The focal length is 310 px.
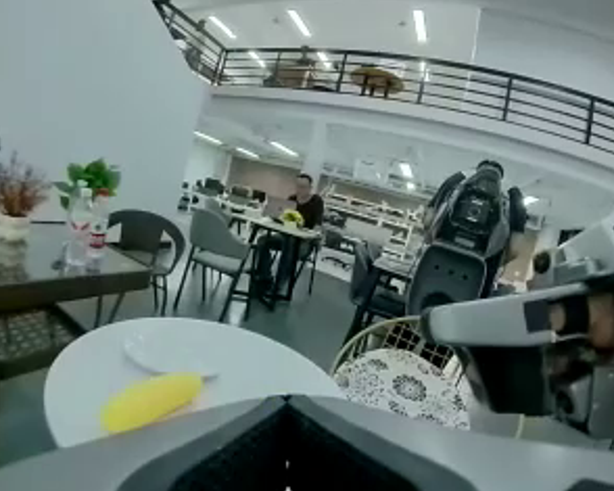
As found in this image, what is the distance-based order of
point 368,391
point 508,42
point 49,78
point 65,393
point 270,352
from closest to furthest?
1. point 65,393
2. point 270,352
3. point 368,391
4. point 49,78
5. point 508,42

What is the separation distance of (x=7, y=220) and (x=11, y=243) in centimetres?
7.5

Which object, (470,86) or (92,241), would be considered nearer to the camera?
(92,241)

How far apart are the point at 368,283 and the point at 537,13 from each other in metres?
4.89

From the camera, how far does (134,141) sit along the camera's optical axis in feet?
9.04

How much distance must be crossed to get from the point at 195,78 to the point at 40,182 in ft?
9.78

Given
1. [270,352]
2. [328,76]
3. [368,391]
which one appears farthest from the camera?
[328,76]

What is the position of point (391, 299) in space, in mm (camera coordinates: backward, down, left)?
(-2426, 424, -664)

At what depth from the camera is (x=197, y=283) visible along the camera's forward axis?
2840 millimetres

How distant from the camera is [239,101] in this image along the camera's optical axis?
17.146ft

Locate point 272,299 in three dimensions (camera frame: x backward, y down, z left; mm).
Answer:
(-2848, 500, 313)

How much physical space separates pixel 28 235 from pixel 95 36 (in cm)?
223.6

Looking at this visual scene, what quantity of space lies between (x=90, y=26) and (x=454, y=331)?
3.18m

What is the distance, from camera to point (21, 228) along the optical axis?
780 millimetres

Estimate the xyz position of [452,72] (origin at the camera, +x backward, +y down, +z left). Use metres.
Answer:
(-4.347, -2.671, -2.283)

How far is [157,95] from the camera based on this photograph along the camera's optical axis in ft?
9.30

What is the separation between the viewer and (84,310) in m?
1.64

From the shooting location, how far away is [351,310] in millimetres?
3381

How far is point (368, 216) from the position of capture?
4.91 meters

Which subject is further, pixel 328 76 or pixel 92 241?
pixel 328 76

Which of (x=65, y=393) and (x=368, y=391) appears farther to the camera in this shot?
(x=368, y=391)

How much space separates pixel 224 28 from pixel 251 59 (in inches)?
70.48

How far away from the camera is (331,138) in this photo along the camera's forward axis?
5147 millimetres
